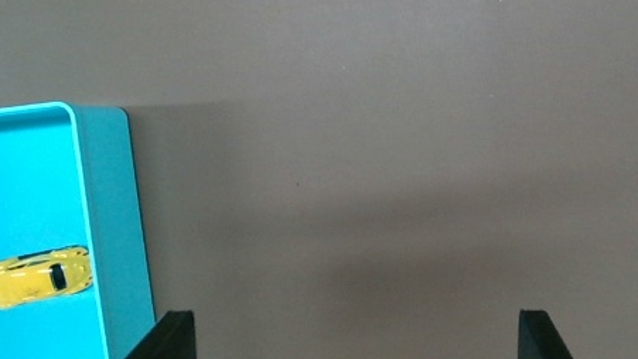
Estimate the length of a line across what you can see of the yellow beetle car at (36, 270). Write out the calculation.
Actual span ~ 4.7 cm
Edges: (33, 253), (43, 298)
Span in the image = sqrt((43 - 33)**2 + (298 - 253)**2) = 46 px
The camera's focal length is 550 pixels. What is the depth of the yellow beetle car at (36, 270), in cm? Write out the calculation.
Depth = focal length * actual span / span in the image = 550 * 4.7 / 46 = 56.2 cm
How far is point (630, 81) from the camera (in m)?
0.533
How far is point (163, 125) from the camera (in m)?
0.551
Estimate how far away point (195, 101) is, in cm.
54.8
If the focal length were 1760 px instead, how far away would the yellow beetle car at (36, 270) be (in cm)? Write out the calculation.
Depth = focal length * actual span / span in the image = 1760 * 4.7 / 46 = 179.8 cm
